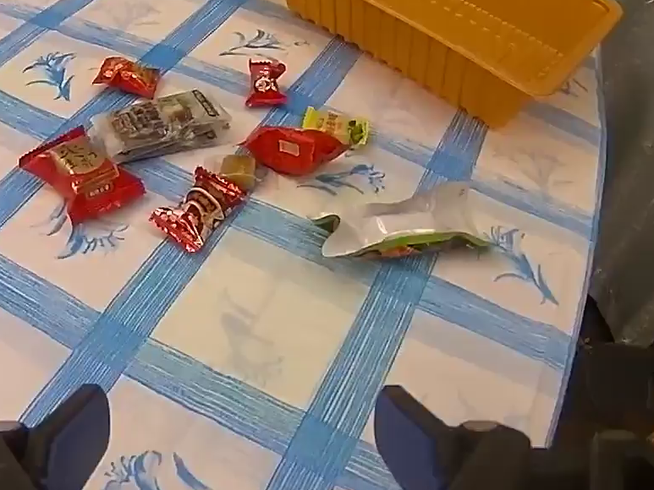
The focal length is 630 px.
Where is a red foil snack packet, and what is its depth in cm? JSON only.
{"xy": [92, 187], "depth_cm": 35.9}
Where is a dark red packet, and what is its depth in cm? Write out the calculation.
Pixel: (285, 149)
Endpoints: (243, 146), (339, 156)
Apparent span = √((339 − 243)² + (156 − 146)²) = 97 px
Physical span ≈ 6.0 cm
Distance from the camera = focal length × physical span / apparent span = 630 × 6.0 / 97 = 39.0 cm
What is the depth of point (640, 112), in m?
0.905
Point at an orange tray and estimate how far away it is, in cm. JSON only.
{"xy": [450, 8], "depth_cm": 55.7}
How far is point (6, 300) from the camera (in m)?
0.333
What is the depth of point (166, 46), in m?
0.493
